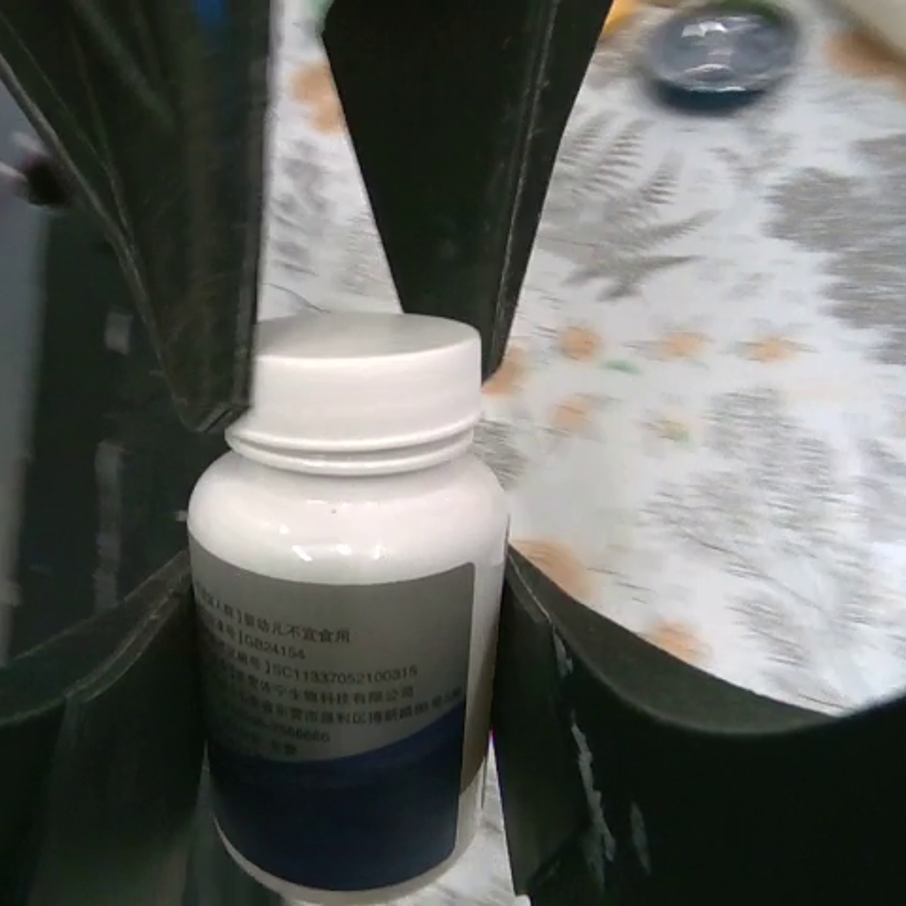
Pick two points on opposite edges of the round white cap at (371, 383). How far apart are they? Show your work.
True span ~ 3.1 cm
Edge pixels: (253, 383), (480, 383)
Span in pixels = 480 - 253 = 227 px
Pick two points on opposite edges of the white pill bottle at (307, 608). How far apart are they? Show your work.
True span ~ 4.4 cm
Edge pixels: (199, 608), (497, 608)
Span in pixels = 497 - 199 = 298 px
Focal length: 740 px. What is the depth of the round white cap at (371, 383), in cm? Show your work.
Distance = focal length * true span / span in pixels = 740 * 3.1 / 227 = 10.1 cm
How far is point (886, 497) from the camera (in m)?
0.271
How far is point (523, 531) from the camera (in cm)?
30.0
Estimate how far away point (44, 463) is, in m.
0.382
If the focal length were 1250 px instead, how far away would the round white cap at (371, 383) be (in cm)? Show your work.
Distance = focal length * true span / span in pixels = 1250 * 3.1 / 227 = 17.1 cm
